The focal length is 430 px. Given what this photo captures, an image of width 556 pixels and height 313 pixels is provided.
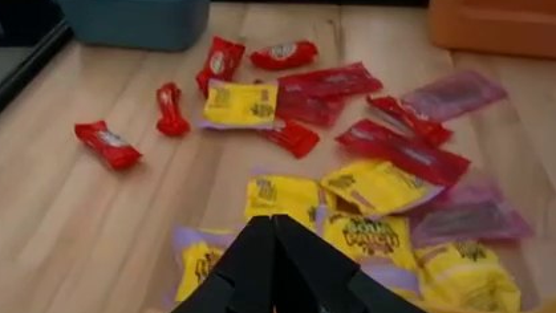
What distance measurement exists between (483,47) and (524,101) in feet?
0.335

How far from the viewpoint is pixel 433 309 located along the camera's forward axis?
0.848 feet

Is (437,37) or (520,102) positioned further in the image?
(437,37)

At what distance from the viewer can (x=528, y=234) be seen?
0.361 m

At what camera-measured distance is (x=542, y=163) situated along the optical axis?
16.71 inches

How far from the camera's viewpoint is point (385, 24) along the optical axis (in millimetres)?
635

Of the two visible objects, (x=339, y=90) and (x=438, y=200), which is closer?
(x=438, y=200)

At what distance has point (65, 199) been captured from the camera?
1.225 feet

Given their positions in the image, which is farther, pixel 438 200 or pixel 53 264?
pixel 438 200

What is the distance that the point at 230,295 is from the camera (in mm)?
65

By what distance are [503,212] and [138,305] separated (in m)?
0.297

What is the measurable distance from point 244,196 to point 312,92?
16.5 centimetres

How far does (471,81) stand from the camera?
0.521 meters

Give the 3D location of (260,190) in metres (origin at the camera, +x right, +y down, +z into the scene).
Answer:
(-0.016, 0.030, 0.380)

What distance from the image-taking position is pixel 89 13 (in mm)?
536

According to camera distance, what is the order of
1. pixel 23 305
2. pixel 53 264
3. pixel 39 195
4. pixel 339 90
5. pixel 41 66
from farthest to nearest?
pixel 41 66 → pixel 339 90 → pixel 39 195 → pixel 53 264 → pixel 23 305

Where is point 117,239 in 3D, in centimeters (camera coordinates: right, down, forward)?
(-13.4, 6.9, 34.3)

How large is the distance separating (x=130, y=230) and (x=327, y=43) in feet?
1.227

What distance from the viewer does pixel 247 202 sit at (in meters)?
0.369

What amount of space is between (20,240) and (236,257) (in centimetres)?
33.7

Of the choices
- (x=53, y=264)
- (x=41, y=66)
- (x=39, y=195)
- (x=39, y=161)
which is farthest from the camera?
(x=41, y=66)

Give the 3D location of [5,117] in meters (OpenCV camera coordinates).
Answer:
(-0.315, -0.046, 0.462)

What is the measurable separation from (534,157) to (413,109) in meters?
0.117
